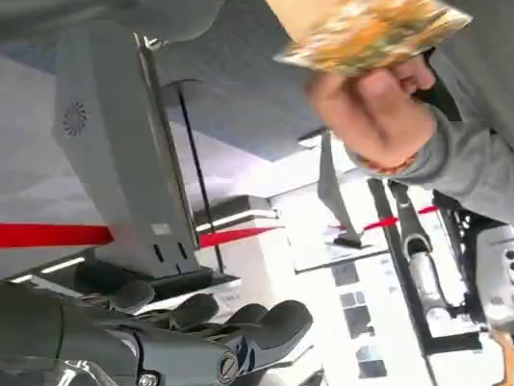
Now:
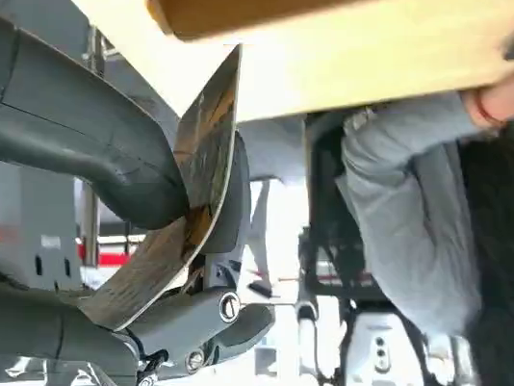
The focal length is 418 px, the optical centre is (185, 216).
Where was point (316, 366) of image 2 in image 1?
[442, 298]
